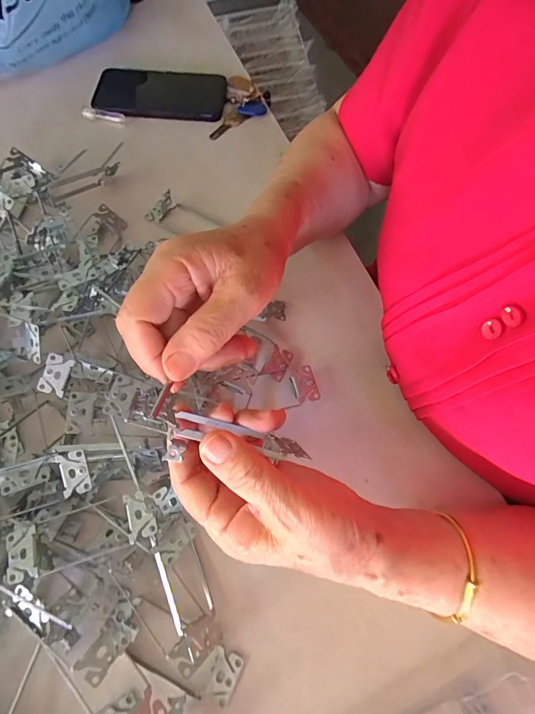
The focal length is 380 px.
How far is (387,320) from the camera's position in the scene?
30.5 centimetres

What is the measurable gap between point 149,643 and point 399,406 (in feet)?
0.90

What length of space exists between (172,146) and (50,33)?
0.23 m

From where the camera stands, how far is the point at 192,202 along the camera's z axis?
0.44m

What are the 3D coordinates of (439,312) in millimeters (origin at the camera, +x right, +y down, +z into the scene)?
(112, -30, 262)

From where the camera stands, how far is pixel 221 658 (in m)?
0.28

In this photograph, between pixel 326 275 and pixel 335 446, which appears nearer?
pixel 335 446

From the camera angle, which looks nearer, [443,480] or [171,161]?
[443,480]

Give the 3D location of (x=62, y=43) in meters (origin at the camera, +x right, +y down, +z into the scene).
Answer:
(-0.279, -0.425, 0.494)

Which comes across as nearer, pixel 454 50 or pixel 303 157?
pixel 454 50

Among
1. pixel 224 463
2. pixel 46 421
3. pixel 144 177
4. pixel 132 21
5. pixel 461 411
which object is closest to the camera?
pixel 224 463

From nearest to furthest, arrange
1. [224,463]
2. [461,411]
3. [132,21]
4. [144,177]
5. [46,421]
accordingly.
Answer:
[224,463], [461,411], [46,421], [144,177], [132,21]

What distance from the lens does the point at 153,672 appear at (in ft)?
0.89

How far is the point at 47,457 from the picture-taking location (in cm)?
29.0

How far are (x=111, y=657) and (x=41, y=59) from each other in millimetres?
680

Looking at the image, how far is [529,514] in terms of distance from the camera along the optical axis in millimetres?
307

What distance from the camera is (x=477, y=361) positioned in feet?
0.79

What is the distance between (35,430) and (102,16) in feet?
1.94

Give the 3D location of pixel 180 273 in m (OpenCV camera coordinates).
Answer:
(-0.050, -0.048, 0.215)

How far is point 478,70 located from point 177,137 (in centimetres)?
36.3

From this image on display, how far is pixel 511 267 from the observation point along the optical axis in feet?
0.74

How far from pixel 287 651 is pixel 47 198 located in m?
0.46

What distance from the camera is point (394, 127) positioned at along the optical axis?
0.30 m
